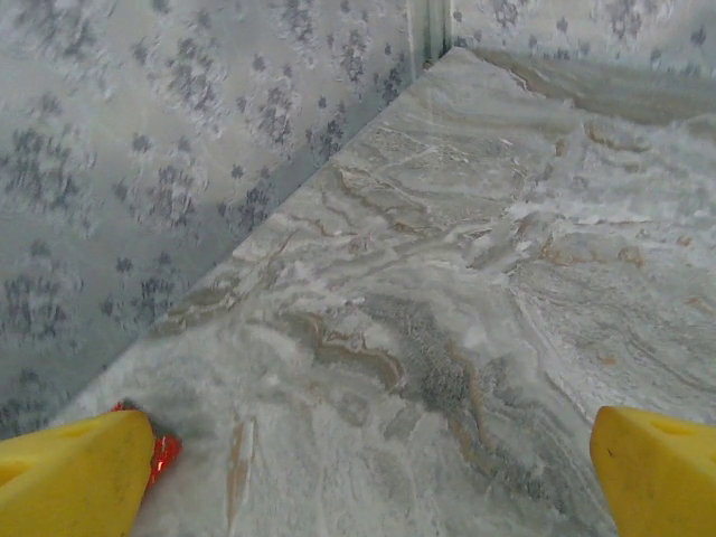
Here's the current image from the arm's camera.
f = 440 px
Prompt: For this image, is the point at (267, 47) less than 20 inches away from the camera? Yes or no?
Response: yes

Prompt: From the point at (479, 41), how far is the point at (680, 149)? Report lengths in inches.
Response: 10.4

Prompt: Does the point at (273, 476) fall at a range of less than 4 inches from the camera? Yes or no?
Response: no

